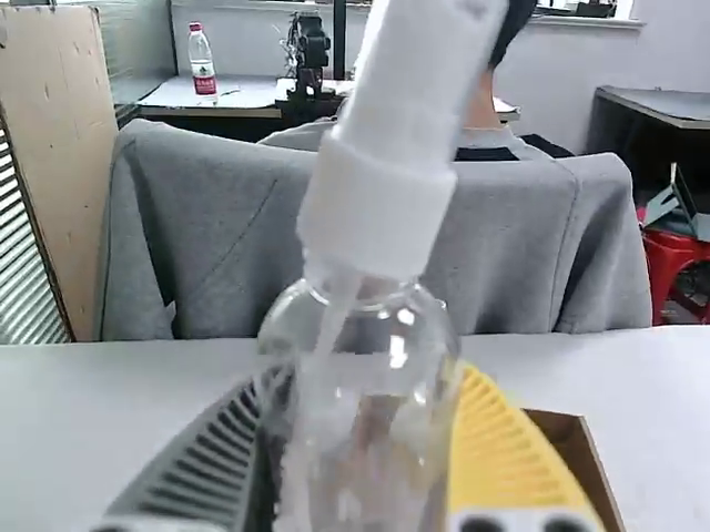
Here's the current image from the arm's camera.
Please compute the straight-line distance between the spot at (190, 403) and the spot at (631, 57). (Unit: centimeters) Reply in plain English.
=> They're about 230.2 cm apart.
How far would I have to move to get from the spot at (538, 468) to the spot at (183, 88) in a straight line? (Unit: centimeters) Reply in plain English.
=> 169.5 cm or so.
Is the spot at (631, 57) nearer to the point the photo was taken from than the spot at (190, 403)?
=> Nope
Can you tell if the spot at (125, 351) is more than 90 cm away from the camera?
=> Nope
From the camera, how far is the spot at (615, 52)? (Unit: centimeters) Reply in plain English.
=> Roughly 205.3 cm from the viewpoint.
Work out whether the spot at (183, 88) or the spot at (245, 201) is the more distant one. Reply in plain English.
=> The spot at (183, 88) sits farther back.
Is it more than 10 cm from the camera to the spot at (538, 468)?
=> Nope
